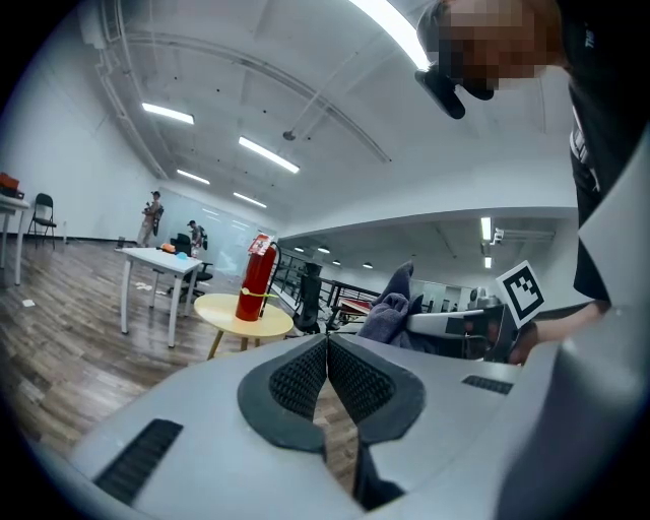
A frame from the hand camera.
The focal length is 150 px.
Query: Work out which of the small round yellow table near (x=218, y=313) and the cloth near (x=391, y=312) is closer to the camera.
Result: The cloth.
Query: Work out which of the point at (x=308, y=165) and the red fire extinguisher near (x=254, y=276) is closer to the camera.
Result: The red fire extinguisher near (x=254, y=276).
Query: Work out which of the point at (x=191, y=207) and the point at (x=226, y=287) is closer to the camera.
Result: The point at (x=226, y=287).
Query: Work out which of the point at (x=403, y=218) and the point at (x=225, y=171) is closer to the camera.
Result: The point at (x=403, y=218).
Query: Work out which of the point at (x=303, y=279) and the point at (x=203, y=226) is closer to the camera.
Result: The point at (x=303, y=279).
